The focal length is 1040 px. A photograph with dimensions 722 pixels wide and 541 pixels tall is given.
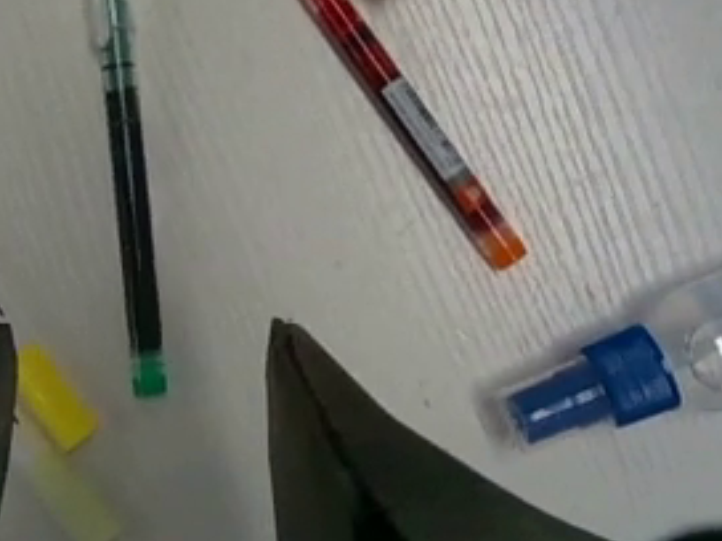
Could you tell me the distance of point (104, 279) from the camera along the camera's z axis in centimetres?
28.8

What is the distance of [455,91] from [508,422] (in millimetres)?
91

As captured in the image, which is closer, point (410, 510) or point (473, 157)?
point (410, 510)

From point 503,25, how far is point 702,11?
52 mm

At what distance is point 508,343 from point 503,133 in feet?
0.19

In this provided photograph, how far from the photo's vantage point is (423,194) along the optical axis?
29.1cm

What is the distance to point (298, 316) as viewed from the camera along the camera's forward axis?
29.1cm

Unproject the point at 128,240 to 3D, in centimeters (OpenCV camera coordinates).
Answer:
(-6.4, -0.9, 28.3)

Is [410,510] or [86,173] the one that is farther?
[86,173]

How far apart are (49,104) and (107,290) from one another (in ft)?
0.18

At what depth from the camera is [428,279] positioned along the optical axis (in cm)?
29.2

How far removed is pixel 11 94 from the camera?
0.29 metres

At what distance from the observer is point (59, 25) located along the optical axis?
0.29 m

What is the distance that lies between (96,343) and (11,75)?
3.19 inches

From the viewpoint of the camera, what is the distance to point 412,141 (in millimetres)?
284

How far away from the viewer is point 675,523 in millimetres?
296

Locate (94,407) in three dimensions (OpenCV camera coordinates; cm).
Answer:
(-7.6, 3.9, 28.9)

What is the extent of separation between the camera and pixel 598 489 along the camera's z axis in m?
0.29

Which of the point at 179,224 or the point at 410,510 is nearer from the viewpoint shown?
the point at 410,510

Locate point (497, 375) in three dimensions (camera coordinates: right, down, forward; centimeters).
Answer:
(3.6, 2.8, 29.3)
